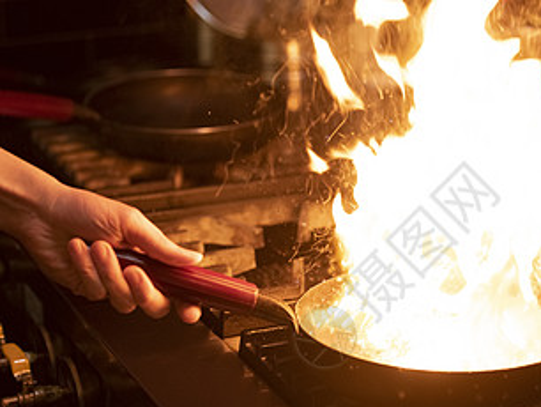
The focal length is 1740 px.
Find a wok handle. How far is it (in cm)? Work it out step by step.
Pixel: (195, 284)
Endpoints: (119, 259), (255, 303)
Size in pixels = sqrt((255 - 119)^2 + (303 - 259)^2) = 143 px
Actual size ≈ 13.8 cm
Distance from the camera = focal length * actual size / size in pixels = 1740 * 13.8 / 143 = 167.9 cm
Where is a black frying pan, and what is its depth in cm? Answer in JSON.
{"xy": [358, 365], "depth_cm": 156.9}
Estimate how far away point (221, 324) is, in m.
1.81
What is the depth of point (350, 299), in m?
1.74
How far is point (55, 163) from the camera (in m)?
2.27
